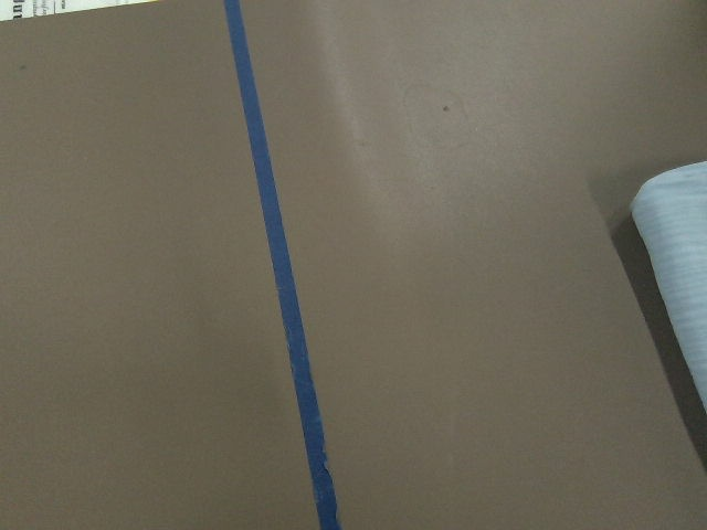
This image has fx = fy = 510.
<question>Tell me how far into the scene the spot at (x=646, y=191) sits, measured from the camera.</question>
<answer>311 mm</answer>
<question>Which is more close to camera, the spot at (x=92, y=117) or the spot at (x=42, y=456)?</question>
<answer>The spot at (x=42, y=456)</answer>
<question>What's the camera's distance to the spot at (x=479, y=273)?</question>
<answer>295 mm</answer>
